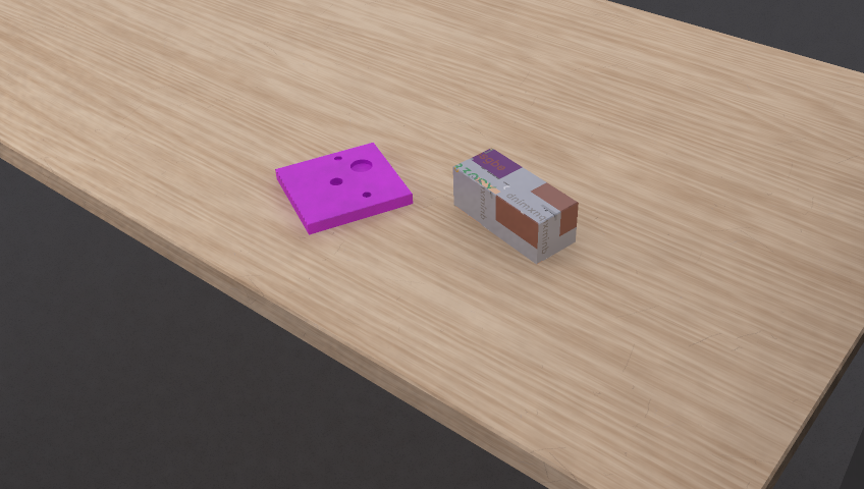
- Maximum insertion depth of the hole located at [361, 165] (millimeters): 5
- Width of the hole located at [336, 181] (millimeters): 13
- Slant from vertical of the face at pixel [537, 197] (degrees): 90
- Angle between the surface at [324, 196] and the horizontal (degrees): 0
